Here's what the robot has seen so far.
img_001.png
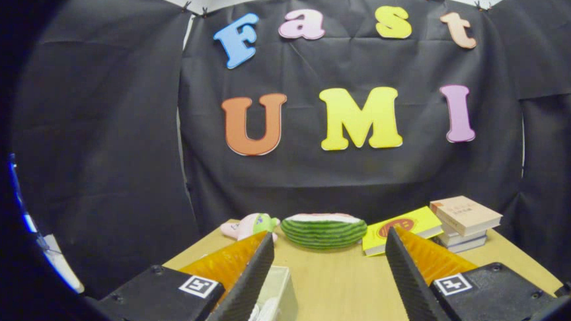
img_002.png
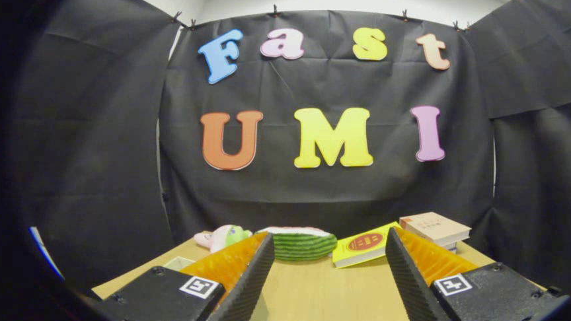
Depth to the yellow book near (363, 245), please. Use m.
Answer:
0.647 m
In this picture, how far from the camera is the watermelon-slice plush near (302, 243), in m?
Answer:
0.653 m
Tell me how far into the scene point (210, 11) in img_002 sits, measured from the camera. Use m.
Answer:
1.027 m
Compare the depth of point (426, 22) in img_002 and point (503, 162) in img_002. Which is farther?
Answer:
Point (426, 22) in img_002
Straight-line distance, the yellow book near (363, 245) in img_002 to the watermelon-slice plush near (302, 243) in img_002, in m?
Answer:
0.213 m
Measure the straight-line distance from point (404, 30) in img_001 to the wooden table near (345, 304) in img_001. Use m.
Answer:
1.207 m
